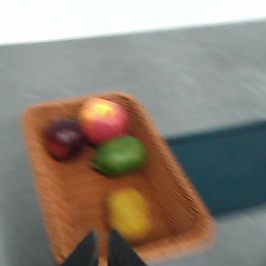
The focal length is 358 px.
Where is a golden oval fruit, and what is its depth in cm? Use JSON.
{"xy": [129, 212], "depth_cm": 44.9}
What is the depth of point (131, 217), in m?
0.446
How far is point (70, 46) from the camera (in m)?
0.819
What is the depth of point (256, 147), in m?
0.622
